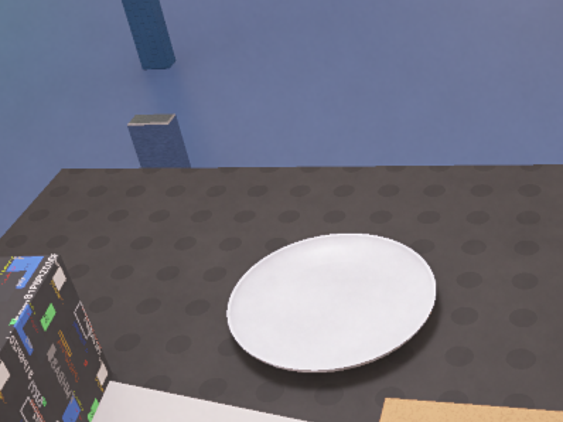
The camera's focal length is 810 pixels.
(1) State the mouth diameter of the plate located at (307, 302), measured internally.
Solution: 5.7 in
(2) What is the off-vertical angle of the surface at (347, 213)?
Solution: 90°
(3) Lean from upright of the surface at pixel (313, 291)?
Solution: 90°
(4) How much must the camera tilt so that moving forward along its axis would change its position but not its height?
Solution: 32°
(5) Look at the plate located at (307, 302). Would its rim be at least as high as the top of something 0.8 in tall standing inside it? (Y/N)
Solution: N
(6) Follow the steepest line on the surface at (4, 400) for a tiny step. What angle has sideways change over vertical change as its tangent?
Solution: 0°
